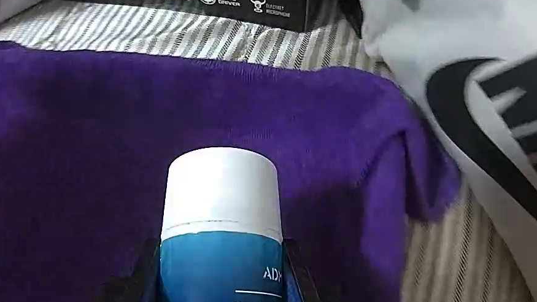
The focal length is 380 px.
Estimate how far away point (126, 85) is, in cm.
19.0
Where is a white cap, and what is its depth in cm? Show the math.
Position in the image: (221, 189)
Edges: (166, 193), (278, 195)
Size in the image = sqrt((278 - 166)^2 + (195 - 193)^2) = 112 px
Real size: about 3.3 cm
Distance from the camera = focal length * real size / size in the image = 380 * 3.3 / 112 = 11.2 cm
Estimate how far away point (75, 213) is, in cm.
18.0
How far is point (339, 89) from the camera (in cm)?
15.9
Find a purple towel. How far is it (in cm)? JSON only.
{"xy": [44, 191], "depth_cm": 18.9}
